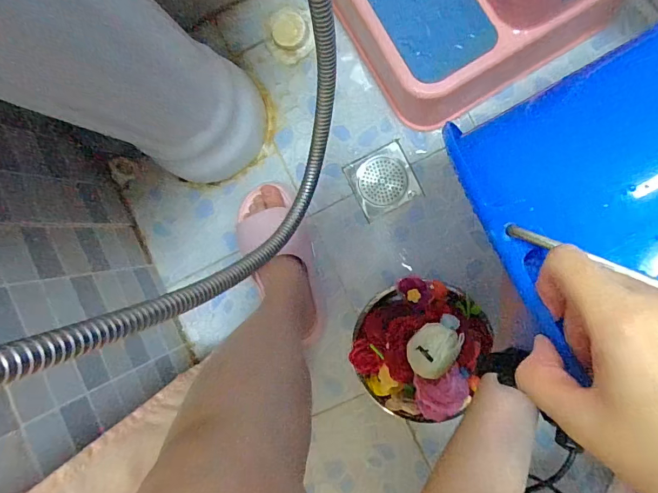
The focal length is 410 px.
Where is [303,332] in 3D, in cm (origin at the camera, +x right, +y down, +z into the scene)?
(-3.9, 13.4, 65.0)

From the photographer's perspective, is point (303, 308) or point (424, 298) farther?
point (303, 308)

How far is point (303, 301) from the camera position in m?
0.65

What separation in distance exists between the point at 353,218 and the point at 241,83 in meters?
0.26

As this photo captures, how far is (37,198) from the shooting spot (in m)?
0.55

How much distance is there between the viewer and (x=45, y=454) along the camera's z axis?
43.9 centimetres

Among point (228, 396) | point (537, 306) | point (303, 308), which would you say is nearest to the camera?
point (537, 306)

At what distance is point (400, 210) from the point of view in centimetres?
65.8

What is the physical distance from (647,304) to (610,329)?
1.8 cm

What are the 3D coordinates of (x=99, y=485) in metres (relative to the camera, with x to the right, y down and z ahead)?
(-0.190, 0.198, 0.359)

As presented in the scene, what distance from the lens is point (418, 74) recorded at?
1.669ft

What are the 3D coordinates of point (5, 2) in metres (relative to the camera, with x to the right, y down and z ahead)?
(-0.252, -0.191, 0.323)

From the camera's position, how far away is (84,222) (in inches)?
24.43

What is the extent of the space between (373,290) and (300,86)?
0.36 meters

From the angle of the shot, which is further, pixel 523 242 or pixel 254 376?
pixel 254 376

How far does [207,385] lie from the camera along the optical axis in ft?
1.15

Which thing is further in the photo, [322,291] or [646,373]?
[322,291]

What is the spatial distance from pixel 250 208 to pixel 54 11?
1.219 ft

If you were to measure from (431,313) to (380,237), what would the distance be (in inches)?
6.74

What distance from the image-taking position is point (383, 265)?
0.67m

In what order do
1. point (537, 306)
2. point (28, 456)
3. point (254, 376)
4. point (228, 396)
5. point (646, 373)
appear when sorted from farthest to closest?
point (28, 456) > point (254, 376) > point (228, 396) > point (537, 306) > point (646, 373)

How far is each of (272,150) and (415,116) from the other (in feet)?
0.81

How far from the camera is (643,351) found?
15.1 centimetres
